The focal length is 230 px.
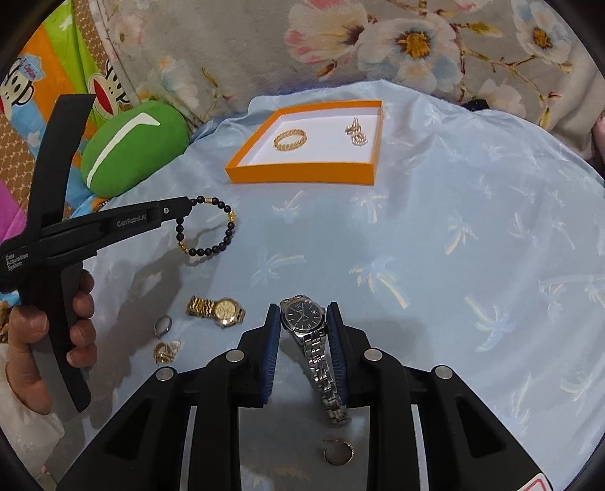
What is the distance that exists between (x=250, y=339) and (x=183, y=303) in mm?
136

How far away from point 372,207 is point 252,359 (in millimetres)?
195

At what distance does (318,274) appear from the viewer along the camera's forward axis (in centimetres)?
18.8

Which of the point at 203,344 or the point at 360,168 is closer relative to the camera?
the point at 203,344

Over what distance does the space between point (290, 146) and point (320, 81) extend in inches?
8.73

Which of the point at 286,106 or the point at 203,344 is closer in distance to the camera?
the point at 203,344

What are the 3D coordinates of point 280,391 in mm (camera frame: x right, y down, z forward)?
(-15, 88, 130)

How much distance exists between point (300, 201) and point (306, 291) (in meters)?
0.120

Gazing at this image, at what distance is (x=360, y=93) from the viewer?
36.4 centimetres

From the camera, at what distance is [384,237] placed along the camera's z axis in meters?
0.200

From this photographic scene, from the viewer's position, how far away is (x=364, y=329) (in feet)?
0.489

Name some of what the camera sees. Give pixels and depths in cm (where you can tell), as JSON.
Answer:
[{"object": "orange tray", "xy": [303, 176], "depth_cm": 27.7}, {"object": "dark dial", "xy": [303, 315], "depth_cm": 11.8}, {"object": "bracelet", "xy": [206, 227]}, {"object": "ring", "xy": [163, 326]}, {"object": "gold watch", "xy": [217, 311], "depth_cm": 17.0}, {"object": "hoop earring", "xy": [338, 451]}]

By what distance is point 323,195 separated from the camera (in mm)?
259

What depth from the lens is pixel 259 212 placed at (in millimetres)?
262

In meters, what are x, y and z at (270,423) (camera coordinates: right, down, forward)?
(-0.020, 0.105, 0.116)

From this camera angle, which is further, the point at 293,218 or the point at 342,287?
the point at 293,218

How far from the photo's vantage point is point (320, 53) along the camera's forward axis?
34.7cm

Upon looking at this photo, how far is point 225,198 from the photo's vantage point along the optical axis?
11.85 inches
